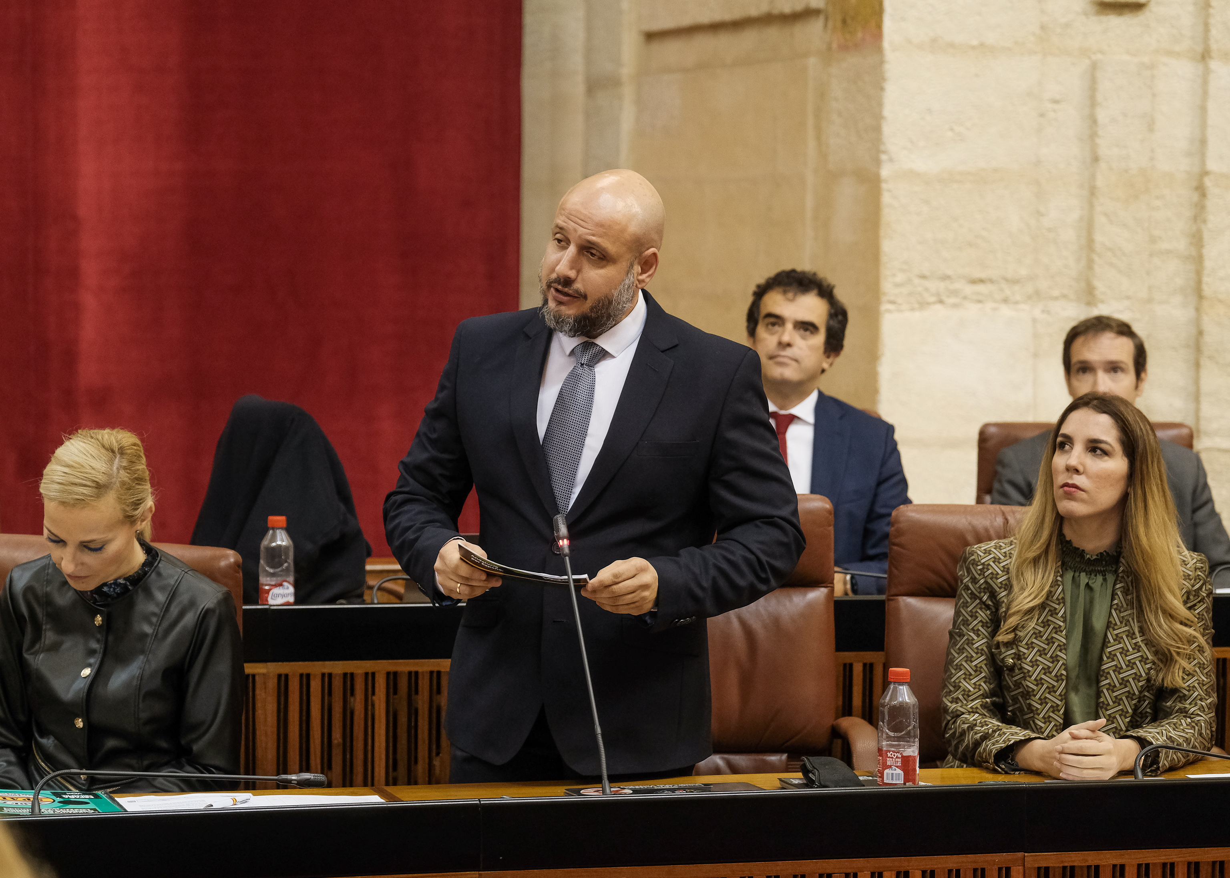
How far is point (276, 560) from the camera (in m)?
7.234
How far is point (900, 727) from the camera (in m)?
4.879
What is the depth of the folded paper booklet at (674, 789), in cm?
381.1
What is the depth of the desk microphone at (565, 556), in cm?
364.1
